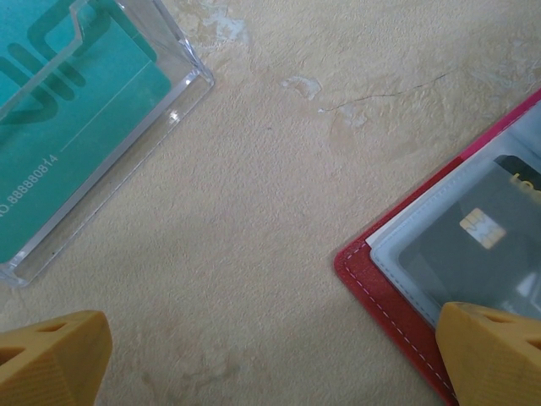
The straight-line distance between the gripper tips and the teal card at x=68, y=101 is 9.4 cm.
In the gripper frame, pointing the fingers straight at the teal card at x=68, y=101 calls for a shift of 6.6 cm left and 5.4 cm up.
